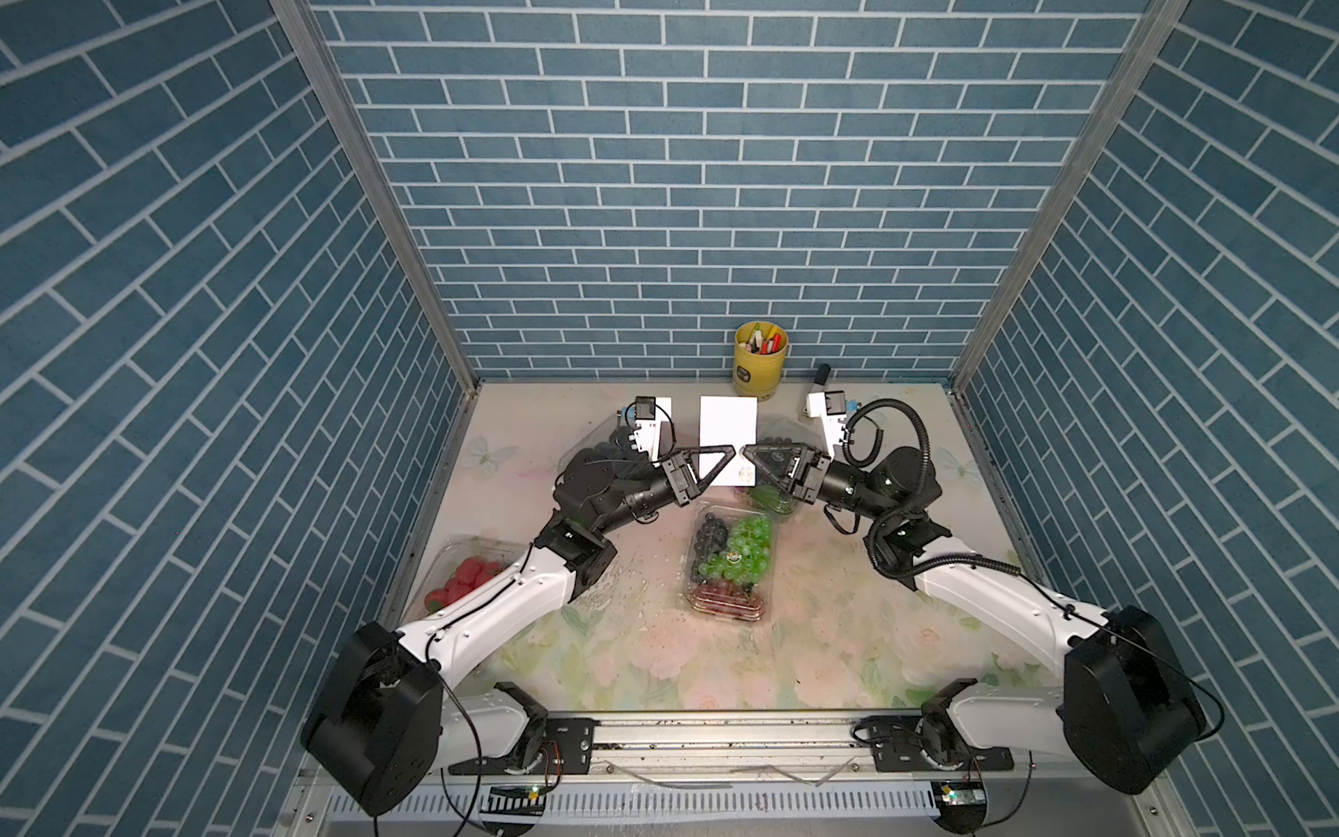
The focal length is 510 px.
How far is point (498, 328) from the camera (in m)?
1.155
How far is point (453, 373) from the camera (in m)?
1.212
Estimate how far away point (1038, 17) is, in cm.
73.3
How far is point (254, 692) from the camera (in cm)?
65.0
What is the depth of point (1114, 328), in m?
0.812
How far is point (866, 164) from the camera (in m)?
0.883
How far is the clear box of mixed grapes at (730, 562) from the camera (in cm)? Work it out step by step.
Real span ≈ 20.3 cm
Edges: (728, 619), (733, 506)
Span in the image = √((733 - 728)² + (619 - 506)²) = 113 px
Distance from the camera = focal length × real span / span in the image = 510 × 20.3 / 113 = 91.6 cm
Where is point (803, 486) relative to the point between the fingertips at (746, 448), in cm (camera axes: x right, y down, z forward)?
6.5, 4.5, -5.1
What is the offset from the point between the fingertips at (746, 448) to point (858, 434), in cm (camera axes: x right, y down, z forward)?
14.7, -1.9, -0.7
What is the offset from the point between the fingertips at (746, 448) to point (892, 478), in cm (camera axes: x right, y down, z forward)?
15.5, 3.0, -10.5
